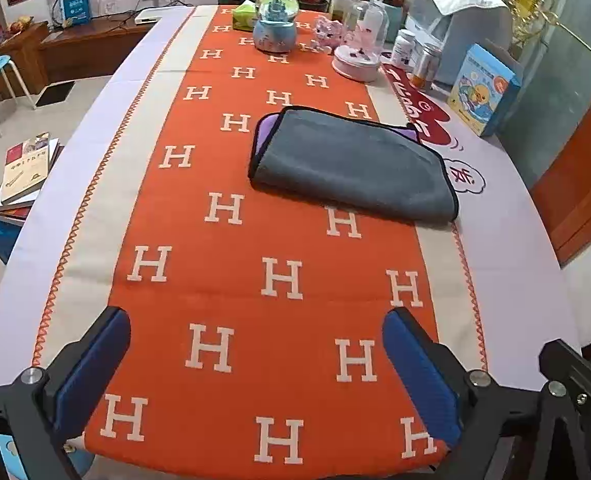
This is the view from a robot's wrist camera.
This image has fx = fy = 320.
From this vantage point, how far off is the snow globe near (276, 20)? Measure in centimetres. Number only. 58.8
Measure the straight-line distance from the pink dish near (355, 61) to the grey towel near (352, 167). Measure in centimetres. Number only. 31.4
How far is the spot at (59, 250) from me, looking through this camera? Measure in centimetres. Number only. 31.4
